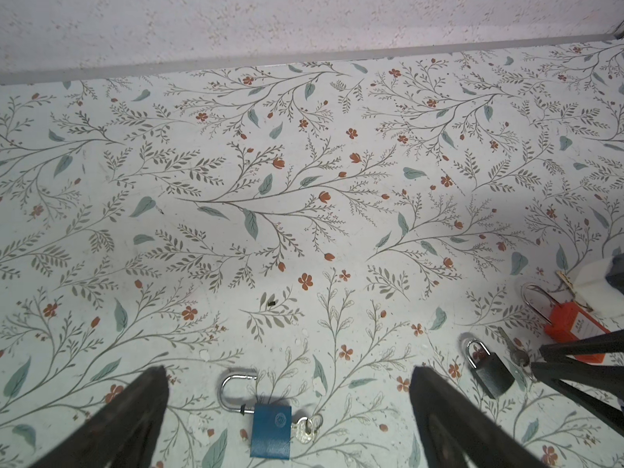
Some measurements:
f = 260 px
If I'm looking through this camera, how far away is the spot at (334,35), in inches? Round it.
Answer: 18
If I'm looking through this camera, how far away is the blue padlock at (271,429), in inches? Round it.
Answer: 9
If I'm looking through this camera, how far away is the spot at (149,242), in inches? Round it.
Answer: 11
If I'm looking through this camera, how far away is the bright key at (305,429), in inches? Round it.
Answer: 10
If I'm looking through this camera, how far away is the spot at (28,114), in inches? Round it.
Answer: 12
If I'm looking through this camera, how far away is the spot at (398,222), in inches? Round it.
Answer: 13
